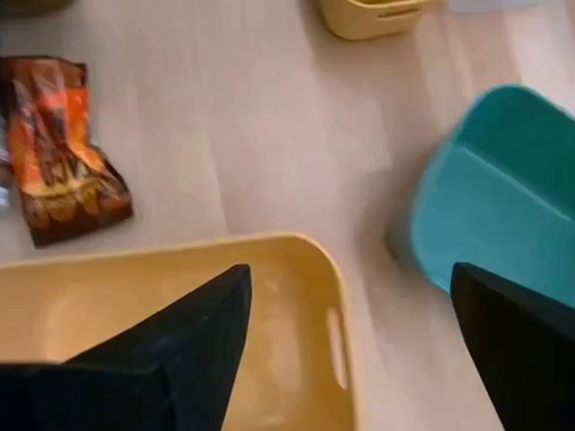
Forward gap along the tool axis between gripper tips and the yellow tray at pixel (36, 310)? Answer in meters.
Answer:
0.117 metres
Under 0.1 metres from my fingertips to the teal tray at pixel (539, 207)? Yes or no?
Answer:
No
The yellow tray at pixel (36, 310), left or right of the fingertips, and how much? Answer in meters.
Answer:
Left by 0.193 metres
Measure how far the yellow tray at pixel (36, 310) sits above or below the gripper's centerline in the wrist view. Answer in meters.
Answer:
Down by 0.090 metres
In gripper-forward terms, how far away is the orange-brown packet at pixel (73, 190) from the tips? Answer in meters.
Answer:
0.156 metres
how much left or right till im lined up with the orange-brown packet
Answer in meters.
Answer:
Left by 0.175 metres
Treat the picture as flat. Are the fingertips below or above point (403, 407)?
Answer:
Above
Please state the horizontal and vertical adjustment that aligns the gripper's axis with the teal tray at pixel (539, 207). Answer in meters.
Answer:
Right by 0.186 metres; down by 0.056 metres
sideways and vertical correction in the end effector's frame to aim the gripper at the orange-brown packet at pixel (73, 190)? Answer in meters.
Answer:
Left by 0.175 metres; down by 0.021 metres
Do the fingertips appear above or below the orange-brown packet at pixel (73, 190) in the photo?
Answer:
Below
